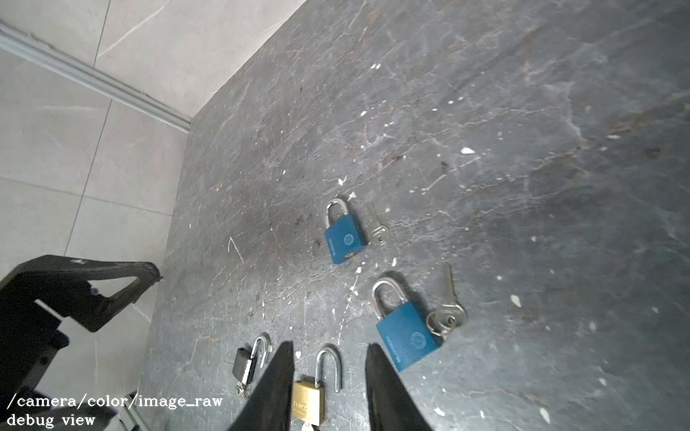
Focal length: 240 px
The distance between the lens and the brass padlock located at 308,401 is 22.7 cm.
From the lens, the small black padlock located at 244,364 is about 29.6 cm away.
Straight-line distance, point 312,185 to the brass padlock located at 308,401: 21.2 cm.
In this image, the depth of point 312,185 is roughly 30.2 cm.
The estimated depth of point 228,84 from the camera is 57.4 cm.
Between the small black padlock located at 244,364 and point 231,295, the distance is 10.5 cm.
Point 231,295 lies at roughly 37.2 cm from the camera.
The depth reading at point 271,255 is 32.6 cm.
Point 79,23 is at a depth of 50.9 cm.
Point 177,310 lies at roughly 49.4 cm from the camera.
